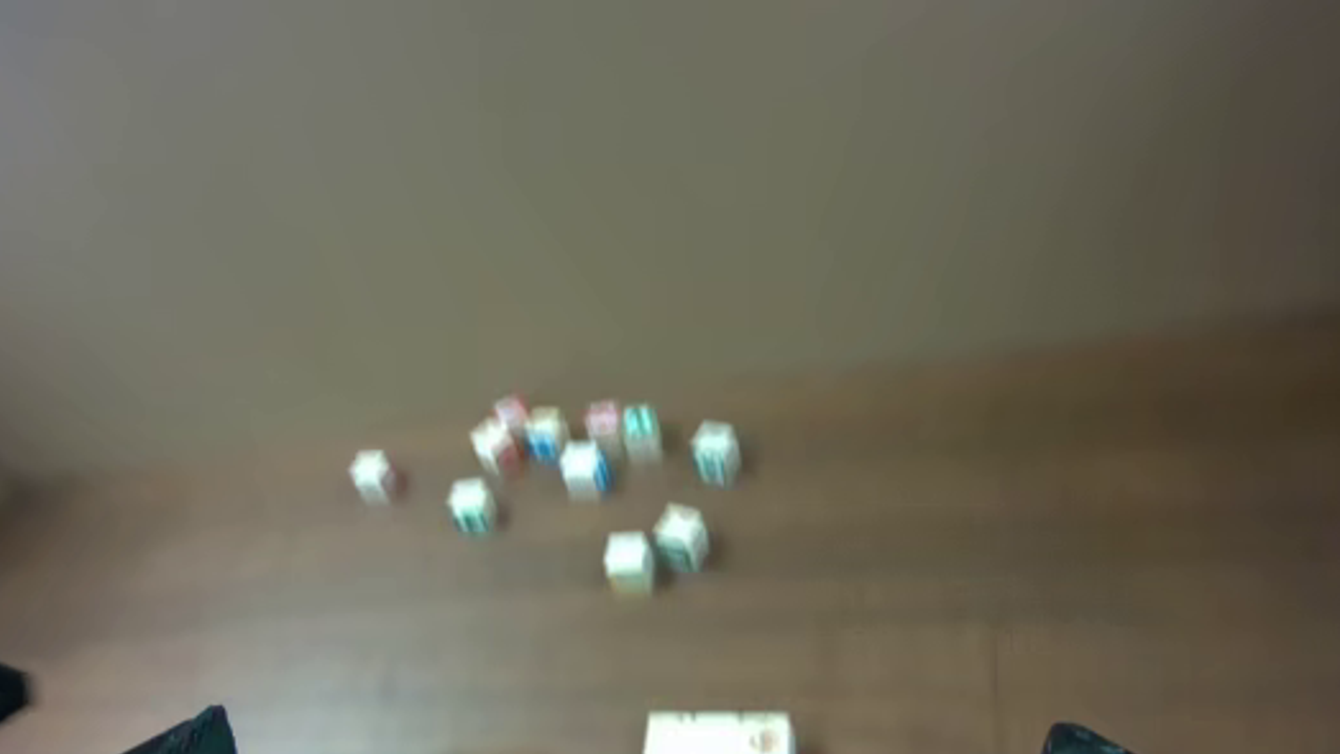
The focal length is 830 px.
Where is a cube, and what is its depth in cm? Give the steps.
Pixel: (678, 532)
Opposite edges: (681, 507), (681, 571)
Apparent span = 571 − 507 = 64 px
True span ≈ 5.0 cm
Depth = focal length × true span ÷ apparent span = 830 × 5.0 ÷ 64 = 64.8 cm
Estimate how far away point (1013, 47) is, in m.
0.58
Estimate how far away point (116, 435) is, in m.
0.98
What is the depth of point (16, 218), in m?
0.78
